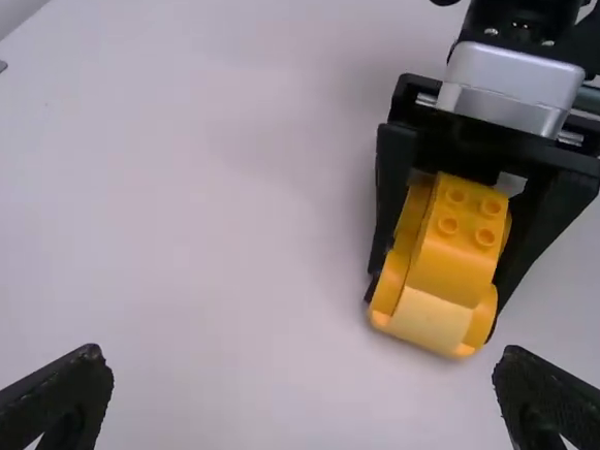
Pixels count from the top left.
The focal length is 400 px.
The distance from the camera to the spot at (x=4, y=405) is 6.4cm.
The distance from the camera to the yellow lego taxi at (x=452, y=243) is 17.9cm.
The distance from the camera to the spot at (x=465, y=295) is 18.1cm.
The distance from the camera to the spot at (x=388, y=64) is 32.1cm.
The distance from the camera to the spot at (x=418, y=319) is 18.9cm.
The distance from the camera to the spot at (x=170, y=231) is 24.7cm.
